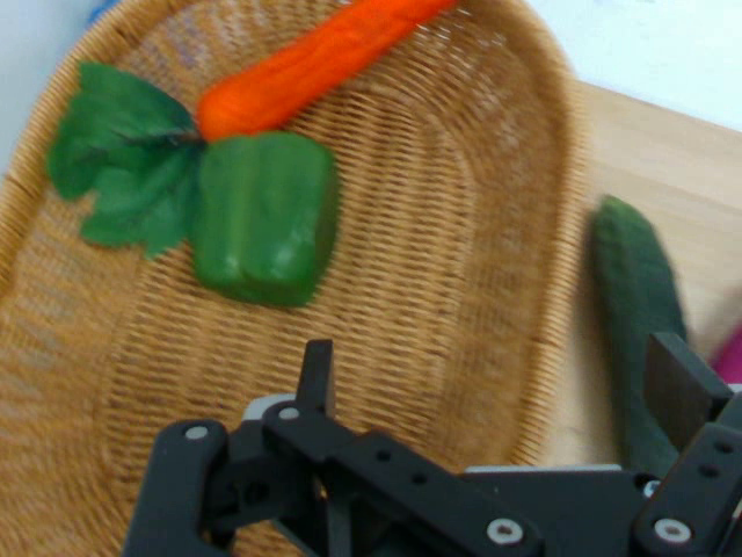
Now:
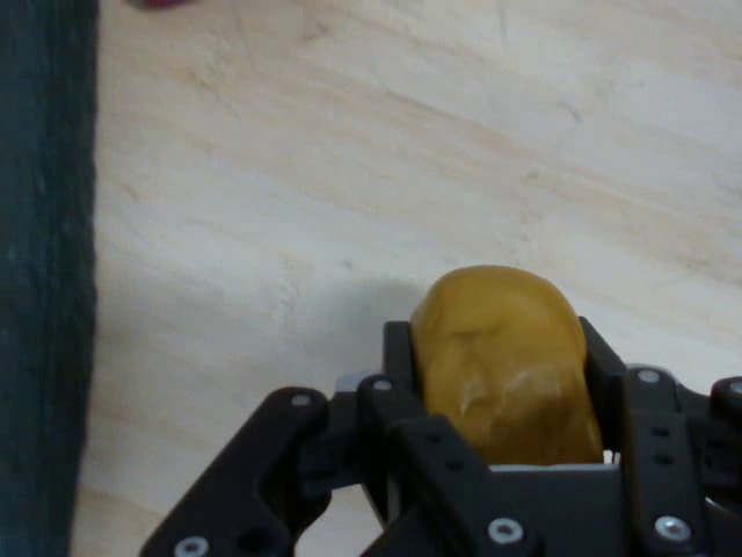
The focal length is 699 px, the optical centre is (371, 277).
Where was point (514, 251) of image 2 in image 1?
out of view
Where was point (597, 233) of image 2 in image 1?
out of view
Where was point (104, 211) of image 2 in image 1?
out of view
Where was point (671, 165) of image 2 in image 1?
out of view
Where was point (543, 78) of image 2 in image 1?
out of view
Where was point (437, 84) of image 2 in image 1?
out of view
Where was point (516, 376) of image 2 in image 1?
out of view
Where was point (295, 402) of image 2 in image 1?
on the gripper
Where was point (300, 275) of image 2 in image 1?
out of view
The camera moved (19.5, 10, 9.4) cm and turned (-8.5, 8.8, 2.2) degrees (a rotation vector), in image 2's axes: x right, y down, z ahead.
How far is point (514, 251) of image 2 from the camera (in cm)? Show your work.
Match in image 1: out of view, so can't triangulate
Estimated depth: about 25.9 cm
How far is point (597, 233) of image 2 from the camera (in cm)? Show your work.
Match in image 1: out of view, so can't triangulate
Estimated depth: about 26.2 cm
